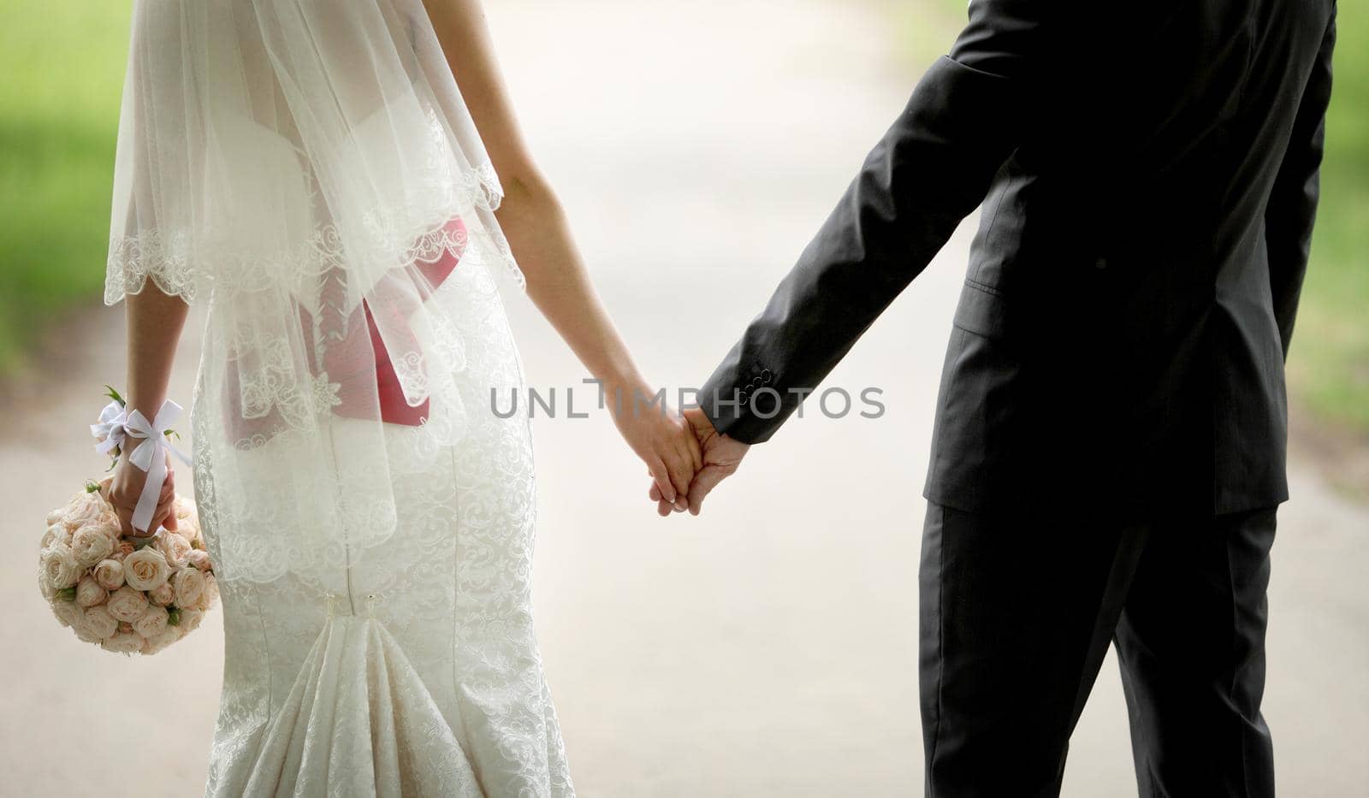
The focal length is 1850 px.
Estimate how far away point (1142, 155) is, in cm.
217.4
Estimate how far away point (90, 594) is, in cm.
247.4
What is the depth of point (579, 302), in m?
2.46
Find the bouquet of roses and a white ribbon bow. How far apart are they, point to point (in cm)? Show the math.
Bouquet of roses: pixel (123, 570), depth: about 246.7 cm
White ribbon bow: pixel (151, 458), depth: about 241.8 cm
Offset in the image plane: about 16.0 cm
Depth offset = 246.7 - 241.8 = 4.9 cm
Distance = sqrt(offset in the image plane^2 + depth offset^2) = sqrt(16.0^2 + 4.9^2) = 16.7 cm
